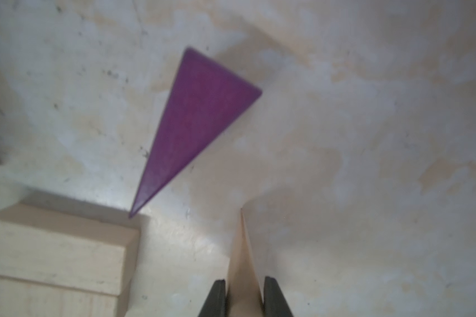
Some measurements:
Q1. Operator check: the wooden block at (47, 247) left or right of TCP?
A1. Left, no doubt.

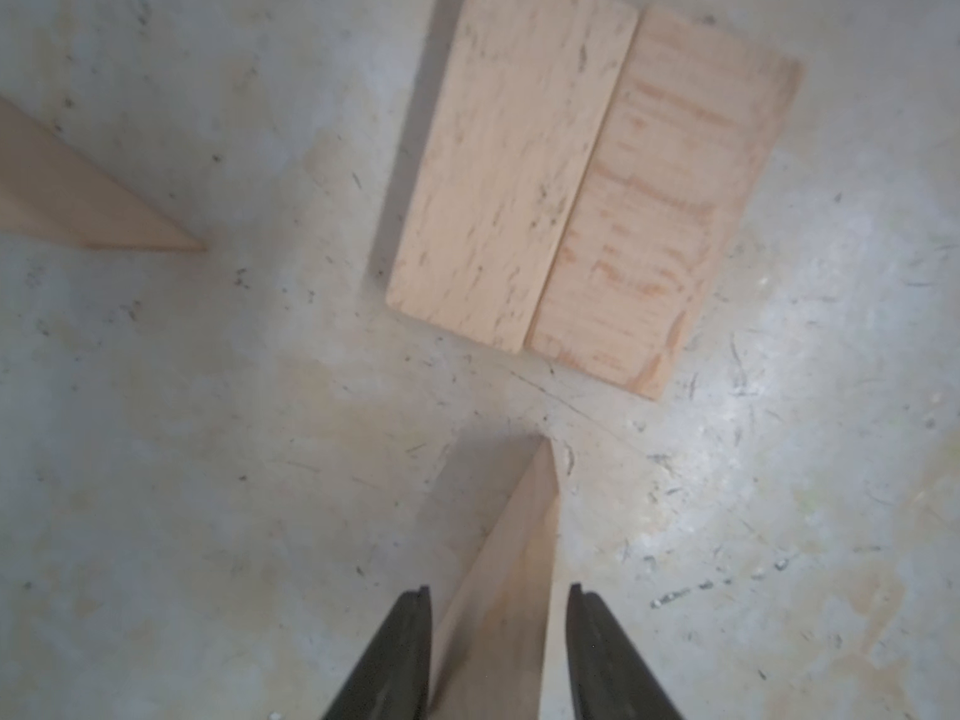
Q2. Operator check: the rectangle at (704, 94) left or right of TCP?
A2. Right, no doubt.

